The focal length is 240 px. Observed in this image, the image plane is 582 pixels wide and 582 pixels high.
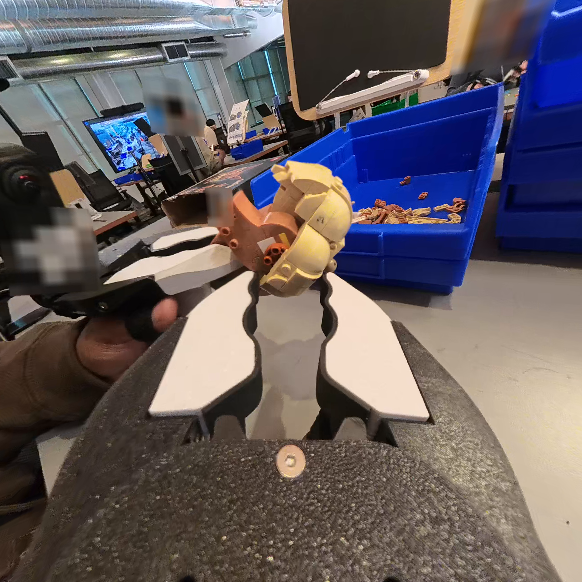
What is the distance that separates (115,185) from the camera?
4231 millimetres

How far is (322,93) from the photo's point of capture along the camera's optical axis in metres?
0.521

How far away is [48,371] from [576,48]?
456mm

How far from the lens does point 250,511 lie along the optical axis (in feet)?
0.141

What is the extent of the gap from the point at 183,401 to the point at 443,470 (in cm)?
6.3

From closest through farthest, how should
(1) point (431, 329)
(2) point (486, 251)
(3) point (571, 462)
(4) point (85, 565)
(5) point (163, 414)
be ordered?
(4) point (85, 565)
(5) point (163, 414)
(3) point (571, 462)
(1) point (431, 329)
(2) point (486, 251)

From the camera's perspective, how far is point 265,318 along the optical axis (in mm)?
283

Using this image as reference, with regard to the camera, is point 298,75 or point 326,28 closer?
point 326,28

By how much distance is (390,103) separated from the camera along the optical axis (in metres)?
1.762

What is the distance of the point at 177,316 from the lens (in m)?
0.171

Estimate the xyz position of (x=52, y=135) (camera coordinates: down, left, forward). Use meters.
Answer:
(-3.097, 4.735, 4.850)

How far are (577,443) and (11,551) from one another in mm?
369

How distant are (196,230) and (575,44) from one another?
27.6cm

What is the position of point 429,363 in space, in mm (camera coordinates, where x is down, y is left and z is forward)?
(23, -44, 77)

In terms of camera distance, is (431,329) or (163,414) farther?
(431,329)

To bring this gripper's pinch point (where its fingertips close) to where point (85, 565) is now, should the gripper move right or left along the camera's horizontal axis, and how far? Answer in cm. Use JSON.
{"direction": "left", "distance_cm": 3.1}

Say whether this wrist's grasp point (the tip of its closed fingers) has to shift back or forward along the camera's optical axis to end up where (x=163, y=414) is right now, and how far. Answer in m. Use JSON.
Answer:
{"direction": "back", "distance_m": 0.083}

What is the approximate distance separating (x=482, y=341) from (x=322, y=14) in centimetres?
63.9

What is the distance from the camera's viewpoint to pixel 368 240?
222 millimetres

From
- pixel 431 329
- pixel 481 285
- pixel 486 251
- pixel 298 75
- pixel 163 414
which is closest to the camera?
pixel 163 414

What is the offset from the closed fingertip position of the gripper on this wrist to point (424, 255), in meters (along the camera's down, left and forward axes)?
(-0.021, -0.111, 0.058)

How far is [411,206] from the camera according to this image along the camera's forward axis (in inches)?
13.35

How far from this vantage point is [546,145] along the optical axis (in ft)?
0.613

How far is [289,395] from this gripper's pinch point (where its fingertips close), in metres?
0.109

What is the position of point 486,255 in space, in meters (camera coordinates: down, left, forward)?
(-0.038, -0.209, 0.260)

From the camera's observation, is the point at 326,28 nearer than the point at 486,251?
No

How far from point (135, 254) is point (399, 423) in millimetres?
206
